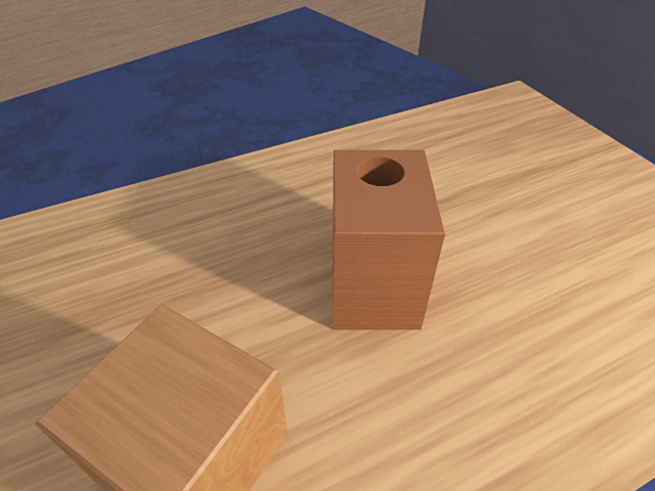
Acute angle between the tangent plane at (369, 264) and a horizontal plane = 90°
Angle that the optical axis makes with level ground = 46°
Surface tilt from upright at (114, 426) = 90°
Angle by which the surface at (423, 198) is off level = 0°
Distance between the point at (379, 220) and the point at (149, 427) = 5 inches
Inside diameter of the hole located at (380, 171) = 1 inch
